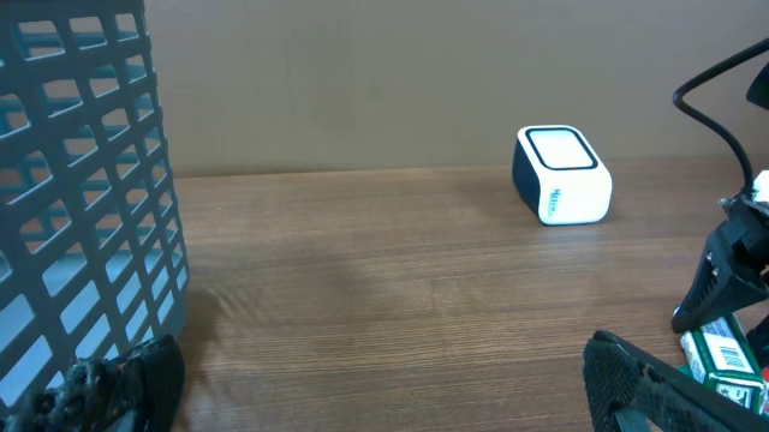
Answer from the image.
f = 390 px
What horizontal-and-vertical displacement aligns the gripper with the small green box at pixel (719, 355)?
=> Right by 223 millimetres; down by 125 millimetres
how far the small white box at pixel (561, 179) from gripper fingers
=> 414 millimetres
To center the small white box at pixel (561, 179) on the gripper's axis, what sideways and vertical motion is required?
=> Right by 201 millimetres; down by 86 millimetres
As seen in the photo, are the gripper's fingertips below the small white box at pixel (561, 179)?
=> Yes
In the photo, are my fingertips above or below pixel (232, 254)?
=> Below
